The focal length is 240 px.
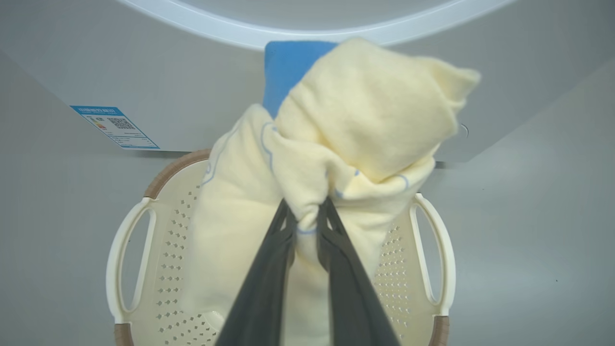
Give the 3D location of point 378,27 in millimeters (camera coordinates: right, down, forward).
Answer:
(66, -128, 212)

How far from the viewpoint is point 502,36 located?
0.635 feet

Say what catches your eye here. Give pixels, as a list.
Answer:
- blue label (115, 127)
- bunched cream garment (365, 119)

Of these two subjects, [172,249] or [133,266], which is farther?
[133,266]

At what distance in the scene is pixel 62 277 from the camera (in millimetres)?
327

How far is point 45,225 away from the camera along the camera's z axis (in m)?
0.356

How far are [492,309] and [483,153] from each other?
0.895 feet

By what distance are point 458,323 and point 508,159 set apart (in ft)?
1.055

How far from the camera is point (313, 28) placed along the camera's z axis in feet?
0.720

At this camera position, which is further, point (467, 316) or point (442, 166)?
point (442, 166)

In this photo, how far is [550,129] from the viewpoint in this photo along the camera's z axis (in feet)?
1.599

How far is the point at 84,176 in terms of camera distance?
392 millimetres

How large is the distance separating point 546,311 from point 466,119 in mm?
324

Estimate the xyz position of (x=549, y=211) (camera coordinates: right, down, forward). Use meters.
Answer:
(0.436, 0.078, 0.406)

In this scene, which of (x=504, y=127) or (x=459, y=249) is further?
(x=459, y=249)

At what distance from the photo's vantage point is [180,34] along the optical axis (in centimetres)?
21.5

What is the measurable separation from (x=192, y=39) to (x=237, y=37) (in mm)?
42

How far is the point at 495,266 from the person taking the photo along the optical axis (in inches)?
14.27
